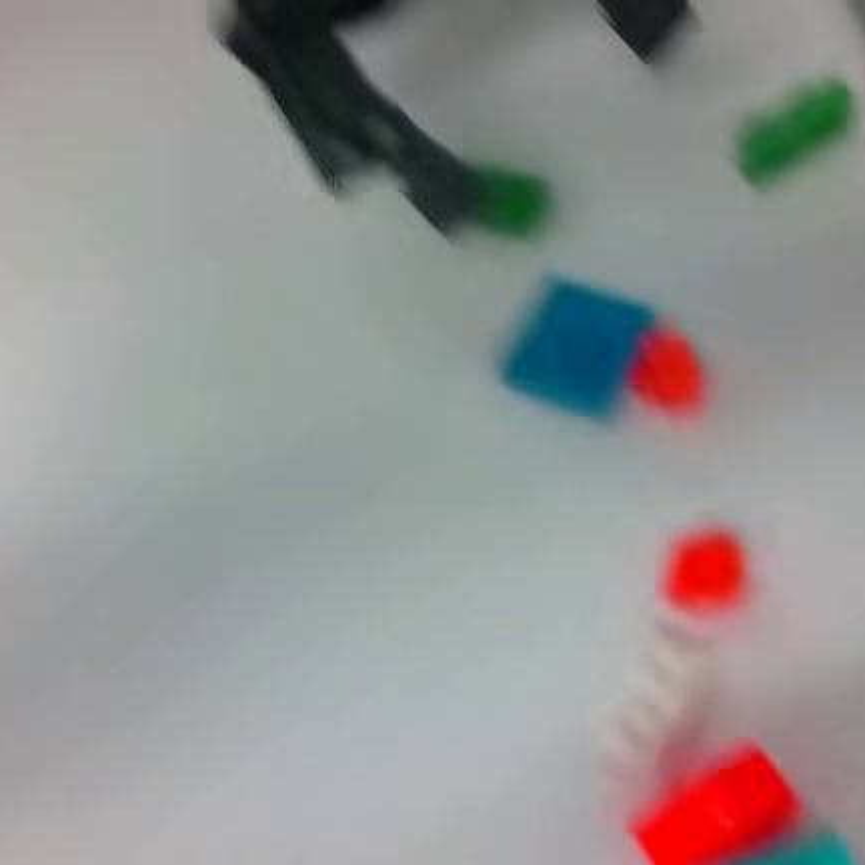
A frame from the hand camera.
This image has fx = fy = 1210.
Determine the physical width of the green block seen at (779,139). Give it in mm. Around 15 millimeters.
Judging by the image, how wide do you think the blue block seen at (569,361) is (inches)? Around 1.1 inches.
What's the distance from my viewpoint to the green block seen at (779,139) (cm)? Around 32.8 centimeters.
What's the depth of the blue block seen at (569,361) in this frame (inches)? Around 12.4 inches.
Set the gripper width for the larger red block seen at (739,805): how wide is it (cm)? Around 1.7 centimeters.
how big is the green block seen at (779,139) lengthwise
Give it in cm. Around 3.5 centimeters.
